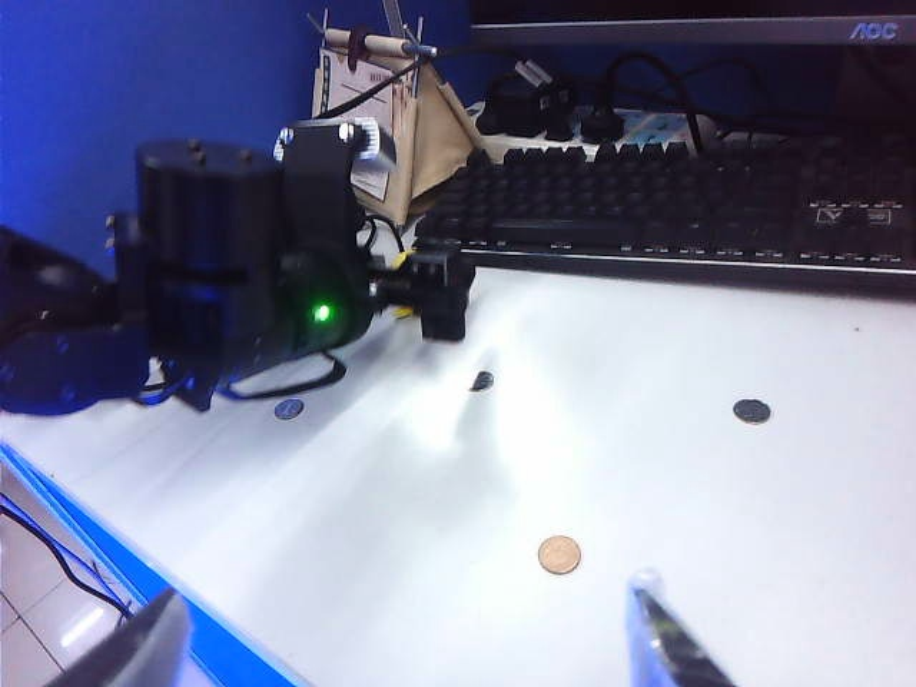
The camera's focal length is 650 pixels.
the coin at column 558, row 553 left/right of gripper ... Right.
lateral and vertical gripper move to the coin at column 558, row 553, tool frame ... Right 5.0 cm, down 16.9 cm.
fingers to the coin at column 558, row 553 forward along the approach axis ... 15.3 cm.
